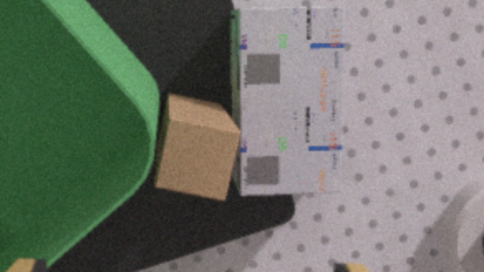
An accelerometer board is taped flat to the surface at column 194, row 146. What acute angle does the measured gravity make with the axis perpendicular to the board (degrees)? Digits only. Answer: 0
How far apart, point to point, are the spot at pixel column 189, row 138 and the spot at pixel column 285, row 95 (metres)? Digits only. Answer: 0.096
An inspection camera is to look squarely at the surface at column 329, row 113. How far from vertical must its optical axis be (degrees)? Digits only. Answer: 0
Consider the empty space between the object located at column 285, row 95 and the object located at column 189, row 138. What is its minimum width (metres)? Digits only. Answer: 0.008
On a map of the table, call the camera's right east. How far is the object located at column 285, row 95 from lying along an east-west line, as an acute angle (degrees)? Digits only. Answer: 90
